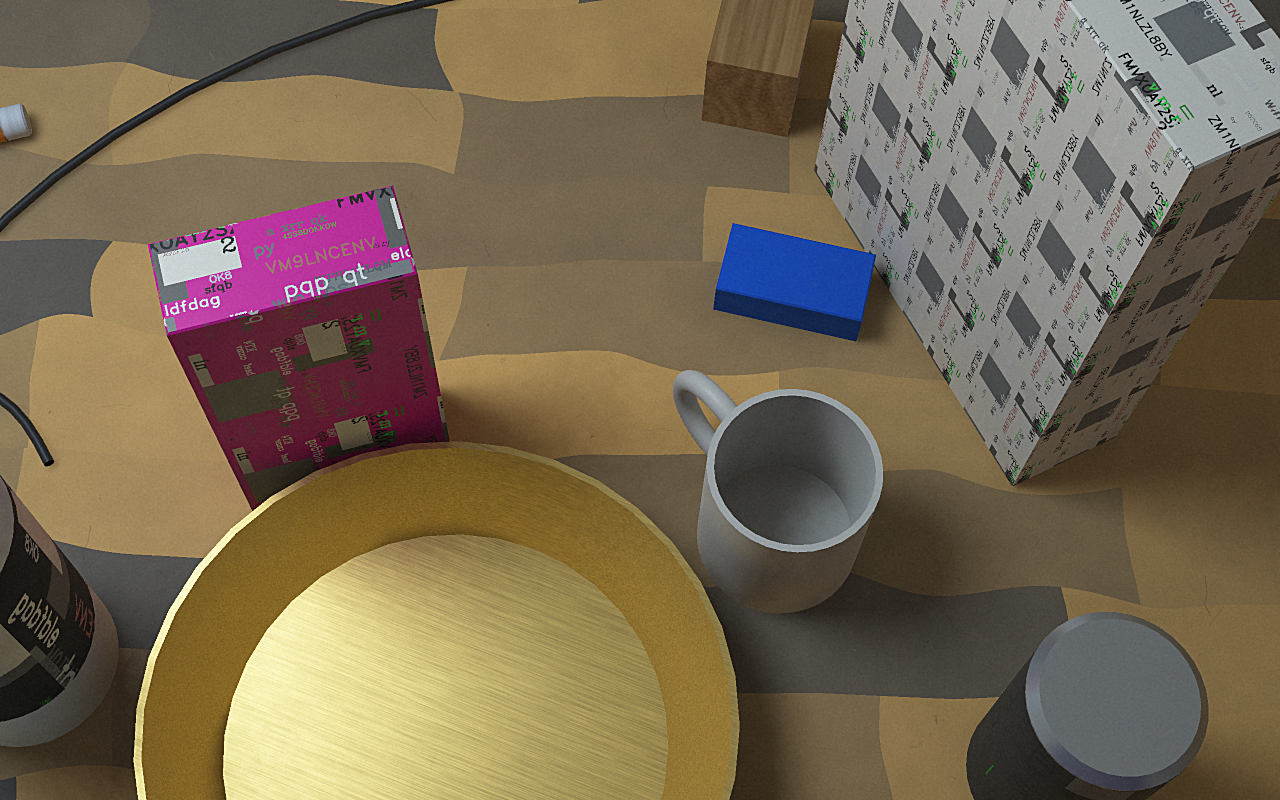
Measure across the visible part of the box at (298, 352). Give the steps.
Actual size ≈ 9.1 cm
Edge pixels: (189, 379), (426, 322)
Apparent size = sqrt((426 - 189)^2 + (379 - 322)^2) = 244 px
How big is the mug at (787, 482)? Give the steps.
Actual size ≈ 7.5 cm
Edge pixels: (701, 497), (882, 467)
Apparent size = sqrt((882 - 701)^2 + (497 - 467)^2) = 183 px
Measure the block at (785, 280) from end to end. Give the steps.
Actual size ≈ 6.8 cm
Edge pixels: (722, 266), (866, 298)
Apparent size = sqrt((866 - 722)^2 + (298 - 266)^2) = 148 px
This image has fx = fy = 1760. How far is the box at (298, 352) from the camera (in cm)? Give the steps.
Depth = focal length * actual size / apparent size = 1760 * 9.1 / 244 = 65.6 cm
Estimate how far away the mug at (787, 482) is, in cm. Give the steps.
Depth = focal length * actual size / apparent size = 1760 * 7.5 / 183 = 72.1 cm
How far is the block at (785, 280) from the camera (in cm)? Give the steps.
Depth = focal length * actual size / apparent size = 1760 * 6.8 / 148 = 80.9 cm
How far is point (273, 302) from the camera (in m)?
0.63
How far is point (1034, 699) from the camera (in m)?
0.63
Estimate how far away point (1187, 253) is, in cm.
62.7
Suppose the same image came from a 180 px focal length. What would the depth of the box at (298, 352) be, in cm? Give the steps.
Depth = focal length * actual size / apparent size = 180 * 9.1 / 244 = 6.7 cm
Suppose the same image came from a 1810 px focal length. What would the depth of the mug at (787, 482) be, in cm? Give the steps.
Depth = focal length * actual size / apparent size = 1810 * 7.5 / 183 = 74.2 cm
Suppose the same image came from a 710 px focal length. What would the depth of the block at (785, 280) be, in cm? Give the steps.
Depth = focal length * actual size / apparent size = 710 * 6.8 / 148 = 32.6 cm
